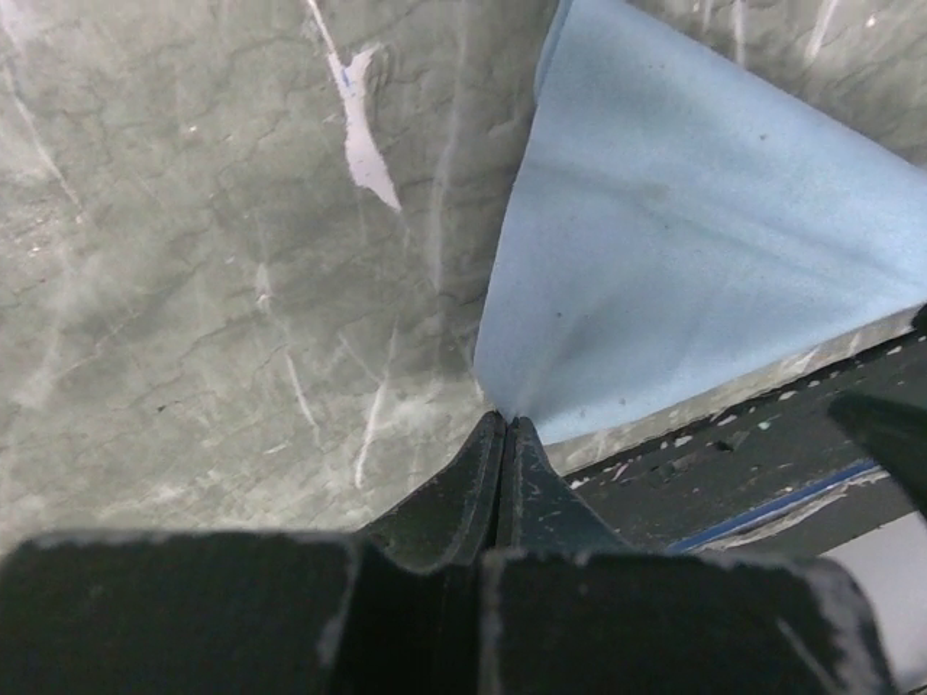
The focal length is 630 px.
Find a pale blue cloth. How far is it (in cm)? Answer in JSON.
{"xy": [723, 230], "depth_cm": 13.6}
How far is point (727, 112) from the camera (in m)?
0.122
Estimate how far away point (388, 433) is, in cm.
16.6
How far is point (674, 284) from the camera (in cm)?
14.2
